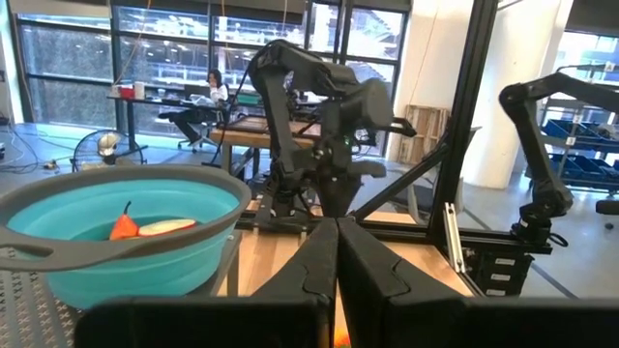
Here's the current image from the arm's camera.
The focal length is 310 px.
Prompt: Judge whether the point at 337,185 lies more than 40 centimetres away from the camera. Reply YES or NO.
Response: YES.

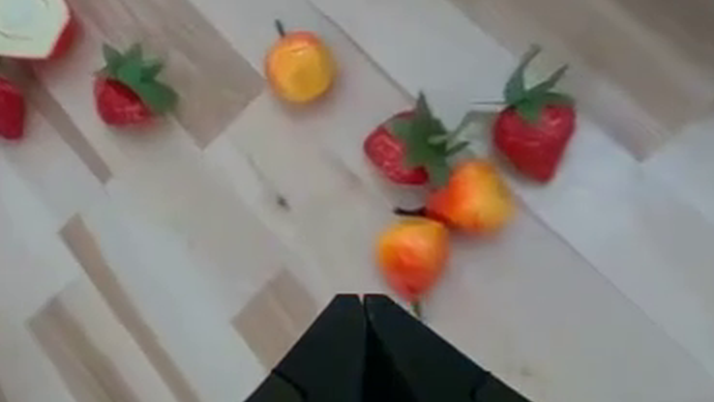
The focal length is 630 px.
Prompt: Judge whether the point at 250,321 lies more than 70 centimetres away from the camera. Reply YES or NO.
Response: NO.

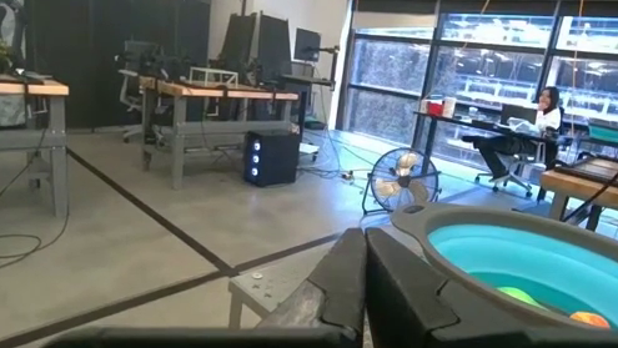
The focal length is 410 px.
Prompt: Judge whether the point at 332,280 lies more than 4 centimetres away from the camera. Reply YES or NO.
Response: YES.

